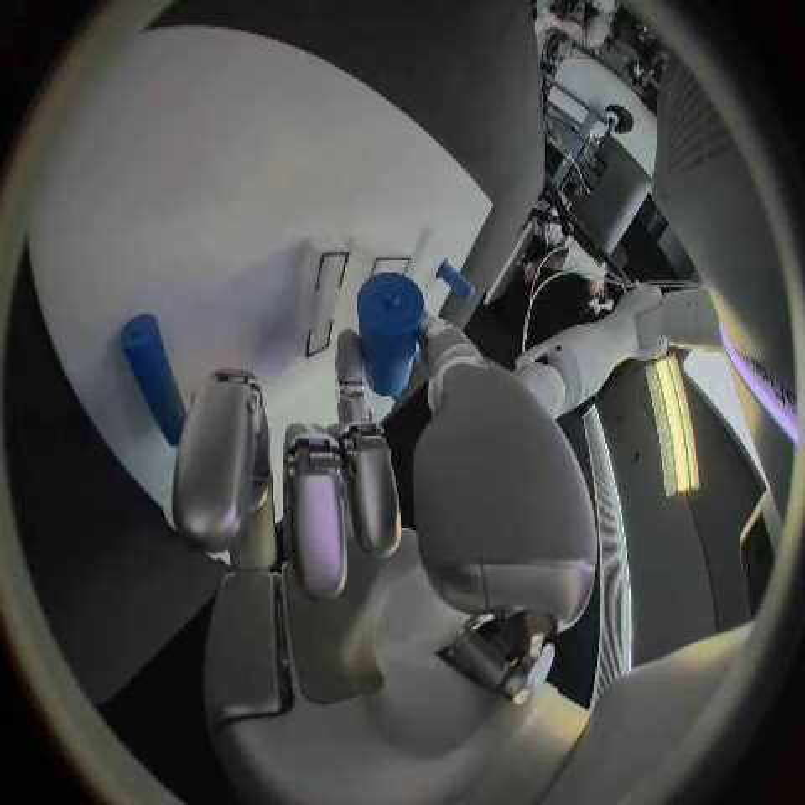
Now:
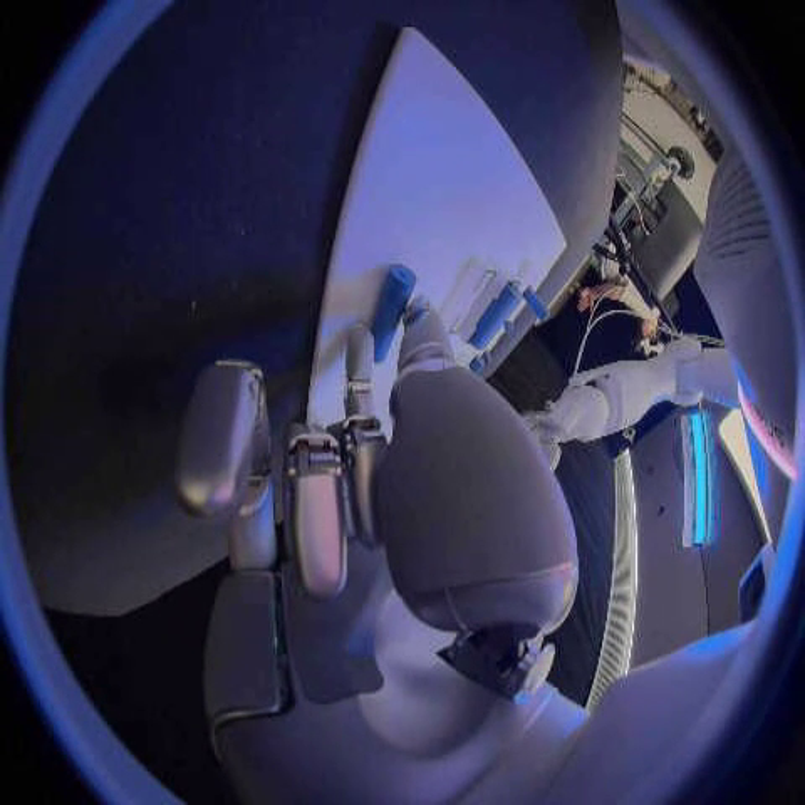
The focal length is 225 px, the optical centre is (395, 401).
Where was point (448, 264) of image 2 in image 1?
[258, 265]
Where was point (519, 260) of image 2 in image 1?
[416, 230]
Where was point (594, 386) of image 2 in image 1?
[545, 363]
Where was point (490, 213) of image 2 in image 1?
[311, 166]
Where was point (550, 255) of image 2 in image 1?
[471, 221]
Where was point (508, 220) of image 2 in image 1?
[361, 170]
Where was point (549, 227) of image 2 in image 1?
[454, 179]
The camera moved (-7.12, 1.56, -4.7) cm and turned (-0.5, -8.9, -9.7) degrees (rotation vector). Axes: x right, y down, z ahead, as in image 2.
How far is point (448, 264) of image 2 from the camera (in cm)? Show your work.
In image 1: (258, 265)
Lens distortion: too large to triangulate
Estimated depth ≈ 13.3 cm
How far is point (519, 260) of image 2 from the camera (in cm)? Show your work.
In image 1: (416, 230)
Lens distortion: too large to triangulate
Estimated depth ≈ 19.2 cm
